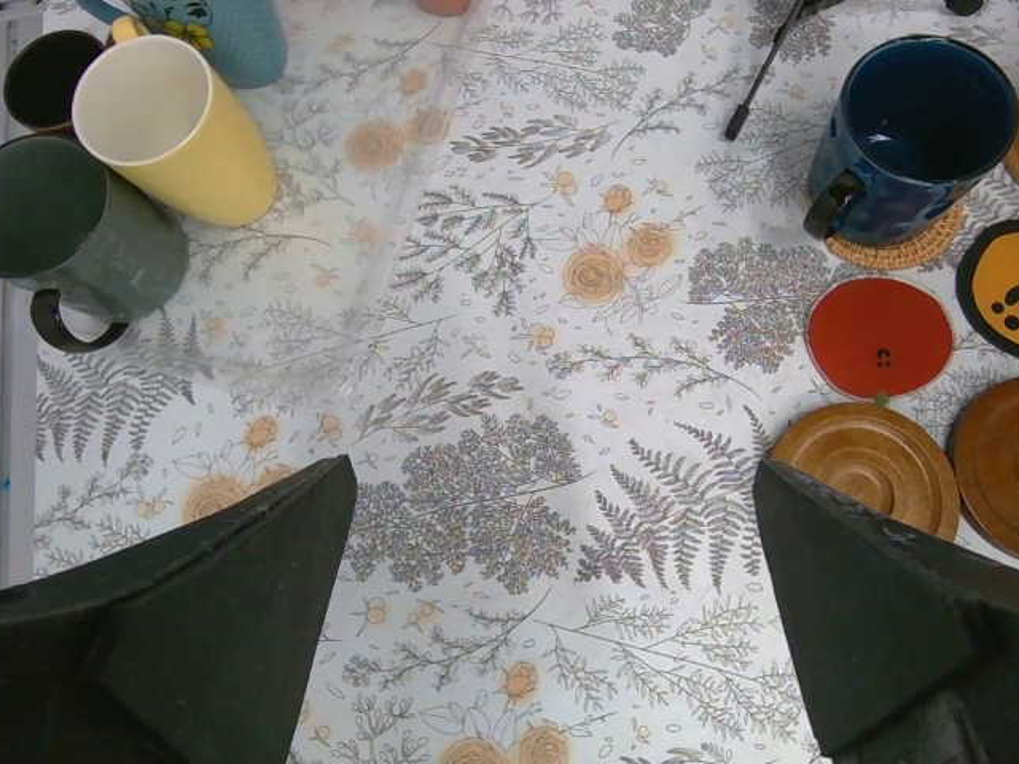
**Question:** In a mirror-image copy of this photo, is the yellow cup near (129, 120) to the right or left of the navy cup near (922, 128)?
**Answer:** right

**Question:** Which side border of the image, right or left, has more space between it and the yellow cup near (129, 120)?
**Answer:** right

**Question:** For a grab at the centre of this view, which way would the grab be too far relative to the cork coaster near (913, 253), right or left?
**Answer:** left

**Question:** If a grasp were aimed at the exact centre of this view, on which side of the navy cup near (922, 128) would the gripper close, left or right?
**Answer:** left

